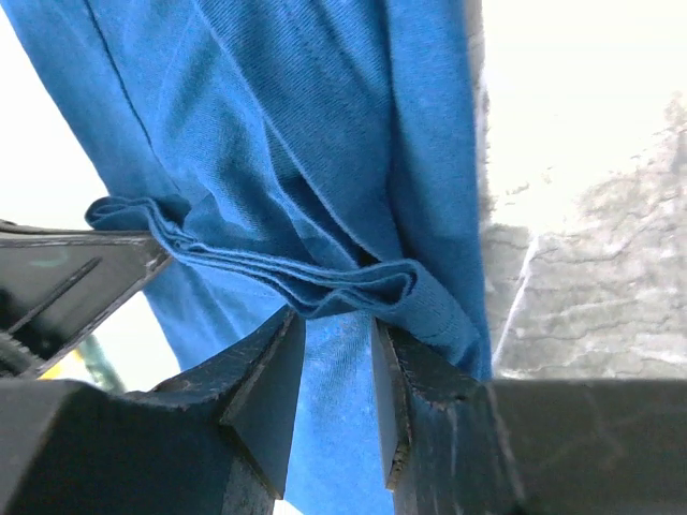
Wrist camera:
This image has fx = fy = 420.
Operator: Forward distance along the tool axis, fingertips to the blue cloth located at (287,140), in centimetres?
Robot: around 1.2cm
